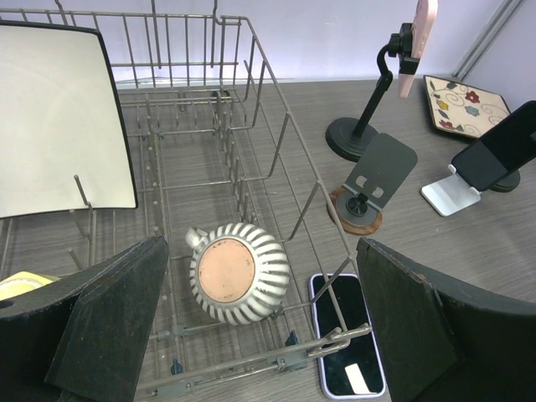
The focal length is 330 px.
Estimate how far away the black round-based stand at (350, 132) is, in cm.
60.9
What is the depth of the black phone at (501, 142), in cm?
51.3
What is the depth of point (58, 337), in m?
0.071
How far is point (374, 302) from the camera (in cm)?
12.5
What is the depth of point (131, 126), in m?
0.548
